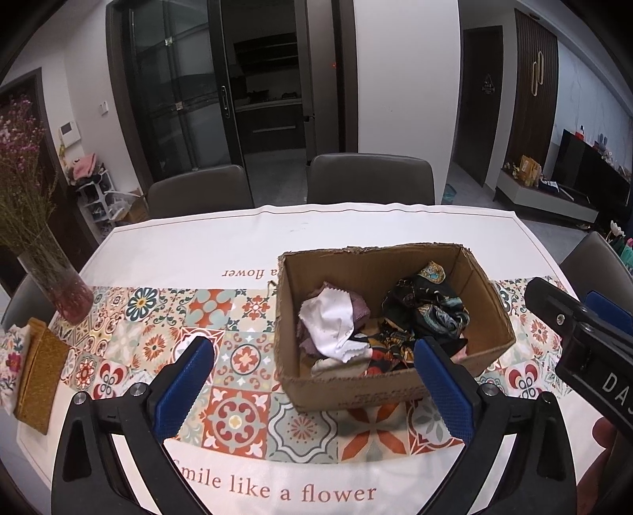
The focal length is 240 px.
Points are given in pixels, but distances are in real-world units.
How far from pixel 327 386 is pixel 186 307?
0.357 metres

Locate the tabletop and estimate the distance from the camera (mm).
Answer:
(253,238), 571 mm

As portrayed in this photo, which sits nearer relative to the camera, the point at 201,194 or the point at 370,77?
the point at 201,194

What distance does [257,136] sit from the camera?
3.046 meters

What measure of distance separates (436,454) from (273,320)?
332 mm

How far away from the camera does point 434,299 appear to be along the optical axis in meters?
0.260

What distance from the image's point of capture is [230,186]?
2.190 ft

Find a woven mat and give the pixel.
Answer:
[40, 380]

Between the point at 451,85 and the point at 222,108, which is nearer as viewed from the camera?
the point at 451,85

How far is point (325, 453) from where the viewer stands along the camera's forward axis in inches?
9.64

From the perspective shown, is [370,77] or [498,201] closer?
[370,77]

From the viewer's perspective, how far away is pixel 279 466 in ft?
0.765

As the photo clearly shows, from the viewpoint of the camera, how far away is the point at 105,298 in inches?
17.92

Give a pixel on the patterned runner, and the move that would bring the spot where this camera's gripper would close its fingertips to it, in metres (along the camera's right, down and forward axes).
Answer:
(245,357), offset (-0.105, 0.101, 0.222)

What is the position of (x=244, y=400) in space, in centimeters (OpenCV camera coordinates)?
(-9.9, 18.6, 30.1)

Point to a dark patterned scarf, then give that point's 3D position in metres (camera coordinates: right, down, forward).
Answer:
(427, 313), at (0.131, 0.050, 0.254)

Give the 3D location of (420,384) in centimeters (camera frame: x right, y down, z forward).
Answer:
(10.7, 11.5, 20.9)

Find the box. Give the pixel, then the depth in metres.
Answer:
(349, 393), 0.207 metres

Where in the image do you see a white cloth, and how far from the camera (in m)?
(330,323), 0.291 m

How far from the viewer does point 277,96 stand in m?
2.811

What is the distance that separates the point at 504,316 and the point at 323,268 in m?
0.220

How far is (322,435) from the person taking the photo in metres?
0.263

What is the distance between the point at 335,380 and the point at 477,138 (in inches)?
134.97
